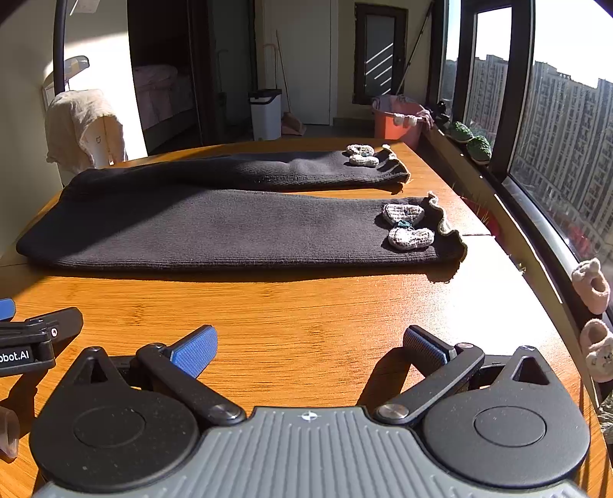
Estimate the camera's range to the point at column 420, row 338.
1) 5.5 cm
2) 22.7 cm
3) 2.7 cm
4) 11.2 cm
4
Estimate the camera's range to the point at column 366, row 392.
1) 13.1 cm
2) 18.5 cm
1
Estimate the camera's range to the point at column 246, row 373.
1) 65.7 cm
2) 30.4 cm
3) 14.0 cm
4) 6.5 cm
3
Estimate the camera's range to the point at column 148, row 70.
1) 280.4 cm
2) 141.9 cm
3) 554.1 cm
2
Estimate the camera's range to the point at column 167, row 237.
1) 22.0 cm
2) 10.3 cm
1
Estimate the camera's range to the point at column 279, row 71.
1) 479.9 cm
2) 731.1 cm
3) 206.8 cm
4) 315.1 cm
3
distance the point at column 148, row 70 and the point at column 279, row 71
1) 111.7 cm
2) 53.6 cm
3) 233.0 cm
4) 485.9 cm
1
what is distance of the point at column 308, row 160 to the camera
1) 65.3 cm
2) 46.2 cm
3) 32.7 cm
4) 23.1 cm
3
